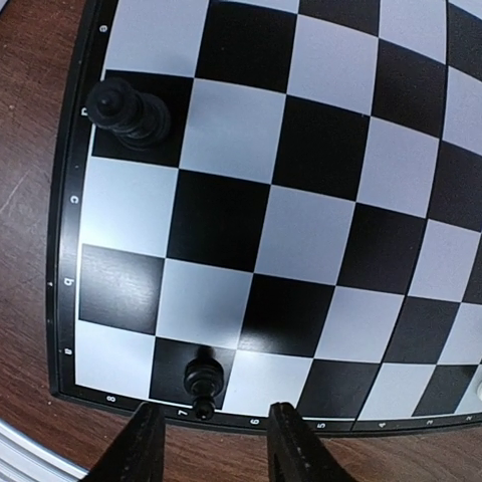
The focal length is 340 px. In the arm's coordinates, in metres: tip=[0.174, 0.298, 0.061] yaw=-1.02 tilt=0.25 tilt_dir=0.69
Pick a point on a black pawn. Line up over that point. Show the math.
Black pawn: at (203, 372)
Where the gripper would land: (218, 366)
Error right in the picture: about -0.006 m
Error up in the picture: about -0.001 m
Picture right, in the arm's axes = (cos(yaw), sin(yaw)) = (cos(-1.02), sin(-1.02)) = (0.523, -0.852)
Picture up, in the arm's axes = (-sin(yaw), cos(yaw)) = (0.852, 0.523)
Move = error right * picture right + error up * picture up = -0.006 * (0.523, -0.852) + (-0.001) * (0.852, 0.523) = (-0.004, 0.005) m
Target = tip + move = (0.174, 0.298) + (-0.004, 0.005) = (0.170, 0.303) m
Length of the move = sqrt((-0.004)^2 + 0.005^2) = 0.006 m
Lined up to begin with (within 0.02 m)? 0.006 < 0.02, so yes
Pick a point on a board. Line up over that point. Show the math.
Board: at (321, 226)
Where the gripper would land: (218, 366)
Error right in the picture: about 0.037 m
Error up in the picture: about 0.053 m
Picture right, in the arm's axes = (cos(yaw), sin(yaw)) = (cos(-1.02), sin(-1.02)) = (0.523, -0.852)
Picture up, in the arm's axes = (-sin(yaw), cos(yaw)) = (0.852, 0.523)
Move = error right * picture right + error up * picture up = 0.037 * (0.523, -0.852) + 0.053 * (0.852, 0.523) = (0.065, -0.004) m
Target = tip + move = (0.174, 0.298) + (0.065, -0.004) = (0.239, 0.294) m
Length of the move = sqrt(0.065^2 + (-0.004)^2) = 0.065 m
Lined up to begin with (within 0.02 m)? 0.065 >= 0.02, so no
